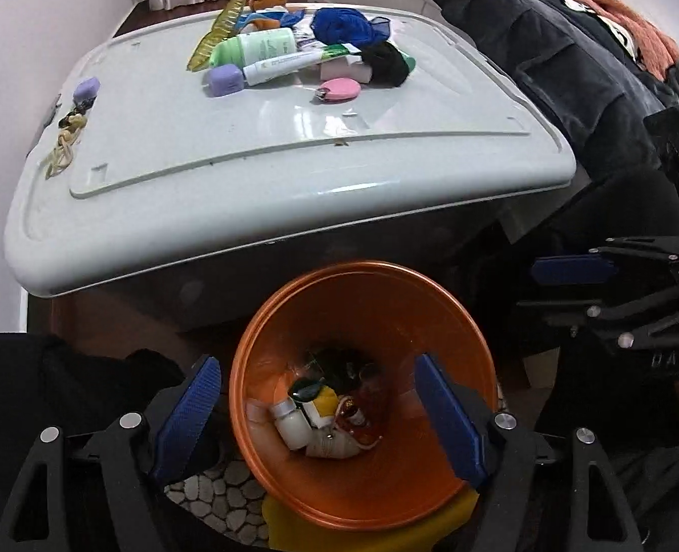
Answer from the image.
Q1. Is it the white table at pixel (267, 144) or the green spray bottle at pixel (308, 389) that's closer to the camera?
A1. the white table

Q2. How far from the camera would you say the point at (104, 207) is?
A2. approximately 17.8 cm

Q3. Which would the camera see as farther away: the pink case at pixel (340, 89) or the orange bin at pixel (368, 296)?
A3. the orange bin

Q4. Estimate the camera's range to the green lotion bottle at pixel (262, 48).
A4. approximately 24.5 cm

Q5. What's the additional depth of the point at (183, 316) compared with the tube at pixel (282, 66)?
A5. approximately 19.1 cm

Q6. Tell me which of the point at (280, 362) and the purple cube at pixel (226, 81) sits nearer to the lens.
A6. the purple cube at pixel (226, 81)

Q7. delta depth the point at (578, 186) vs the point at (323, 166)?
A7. approximately 11.2 cm

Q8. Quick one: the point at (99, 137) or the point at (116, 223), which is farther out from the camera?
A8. the point at (99, 137)

